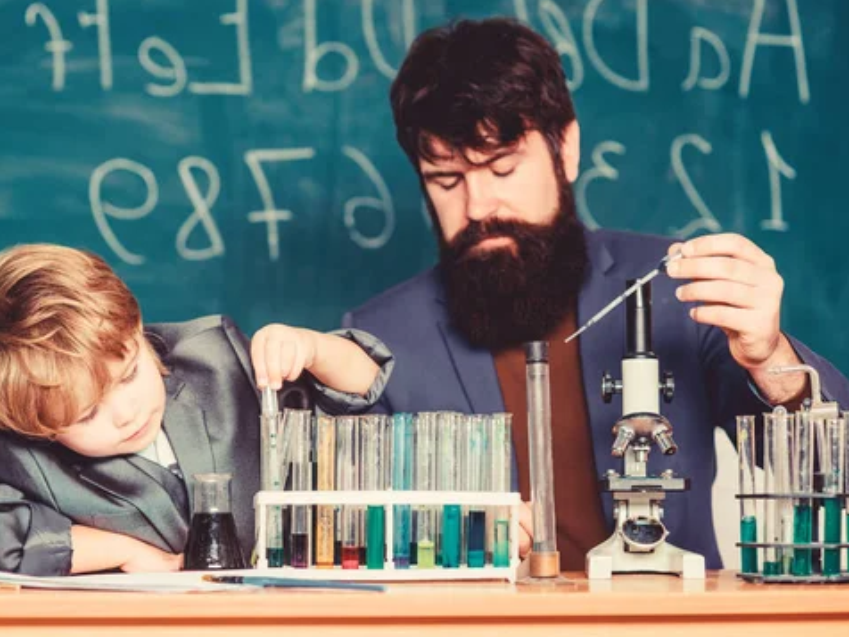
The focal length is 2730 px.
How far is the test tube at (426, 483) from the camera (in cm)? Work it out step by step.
Opposite edges: (425, 412), (424, 569)
Real size ≈ 14.7 cm
Size in pixels = √((425 − 424)² + (569 − 412)²) = 157 px
Distance from the camera = focal length × real size ÷ size in pixels = 2730 × 14.7 ÷ 157 = 255.6 cm
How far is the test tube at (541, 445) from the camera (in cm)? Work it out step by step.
Opposite edges: (539, 340), (544, 579)
Real size ≈ 22.4 cm
Size in pixels = √((544 − 539)² + (579 − 340)²) = 239 px
Distance from the camera = focal length × real size ÷ size in pixels = 2730 × 22.4 ÷ 239 = 255.9 cm
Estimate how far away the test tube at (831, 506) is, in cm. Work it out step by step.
Opposite edges: (831, 418), (831, 575)
Real size ≈ 14.2 cm
Size in pixels = 575 − 418 = 157 px
Distance from the camera = focal length × real size ÷ size in pixels = 2730 × 14.2 ÷ 157 = 246.9 cm
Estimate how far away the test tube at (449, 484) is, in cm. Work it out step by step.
Opposite edges: (447, 413), (451, 568)
Real size ≈ 14.6 cm
Size in pixels = √((451 − 447)² + (568 − 413)²) = 155 px
Distance from the camera = focal length × real size ÷ size in pixels = 2730 × 14.6 ÷ 155 = 257.1 cm
